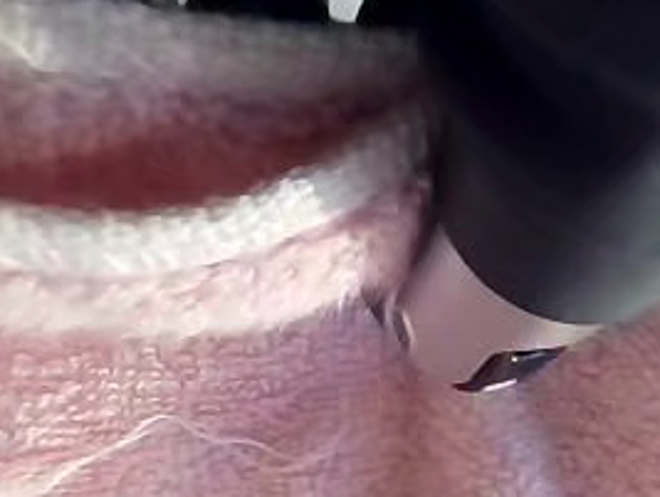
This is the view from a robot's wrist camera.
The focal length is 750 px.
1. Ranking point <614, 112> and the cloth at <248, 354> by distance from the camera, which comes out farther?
cloth at <248, 354>
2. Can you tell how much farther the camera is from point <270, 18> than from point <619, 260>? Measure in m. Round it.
0.03
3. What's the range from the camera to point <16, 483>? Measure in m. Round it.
0.13
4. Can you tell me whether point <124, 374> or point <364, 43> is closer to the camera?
point <364, 43>
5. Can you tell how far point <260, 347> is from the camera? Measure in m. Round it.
0.12
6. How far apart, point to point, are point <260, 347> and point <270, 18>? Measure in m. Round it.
0.05
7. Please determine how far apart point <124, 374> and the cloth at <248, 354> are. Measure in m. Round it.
0.02
